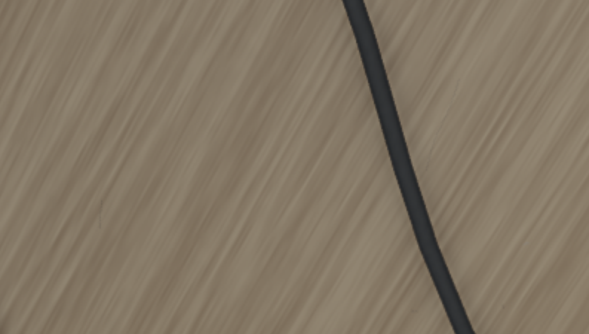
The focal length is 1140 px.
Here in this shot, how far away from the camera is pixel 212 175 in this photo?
311mm

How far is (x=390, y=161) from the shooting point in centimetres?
31.1

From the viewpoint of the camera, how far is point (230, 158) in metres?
0.310

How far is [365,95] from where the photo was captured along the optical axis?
1.014 feet

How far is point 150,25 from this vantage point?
30.1 cm

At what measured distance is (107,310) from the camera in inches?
12.48
